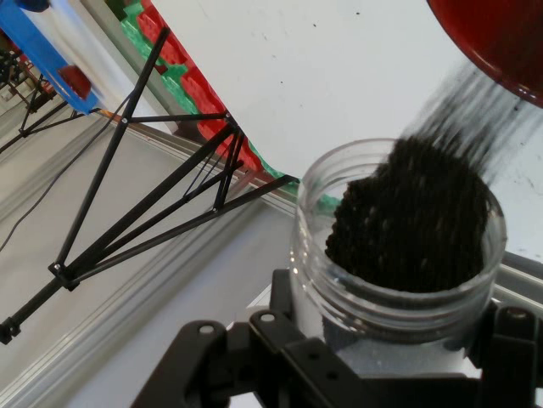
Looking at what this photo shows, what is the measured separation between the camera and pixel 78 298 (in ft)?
4.272

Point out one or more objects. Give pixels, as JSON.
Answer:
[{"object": "jar", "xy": [399, 255]}]

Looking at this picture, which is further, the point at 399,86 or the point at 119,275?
the point at 119,275

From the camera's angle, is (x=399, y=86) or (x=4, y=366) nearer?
(x=399, y=86)

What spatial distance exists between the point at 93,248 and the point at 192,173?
2.048 ft

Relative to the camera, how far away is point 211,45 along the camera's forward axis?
70.5 centimetres

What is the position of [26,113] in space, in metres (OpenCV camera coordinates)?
(-1.611, -0.596, 3.409)

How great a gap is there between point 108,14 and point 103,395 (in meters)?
0.883

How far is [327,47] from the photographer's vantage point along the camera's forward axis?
48.2cm

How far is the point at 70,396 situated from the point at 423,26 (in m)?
1.024

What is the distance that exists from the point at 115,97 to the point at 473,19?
1594 mm

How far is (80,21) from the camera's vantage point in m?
1.286

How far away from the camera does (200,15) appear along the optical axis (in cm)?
66.1

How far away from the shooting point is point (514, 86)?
255 millimetres

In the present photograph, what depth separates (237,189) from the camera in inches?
48.29

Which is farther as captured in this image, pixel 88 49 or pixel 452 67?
pixel 88 49

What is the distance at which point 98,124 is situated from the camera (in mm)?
2655

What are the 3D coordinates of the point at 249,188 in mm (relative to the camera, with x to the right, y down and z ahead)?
(-52, -38, 1215)
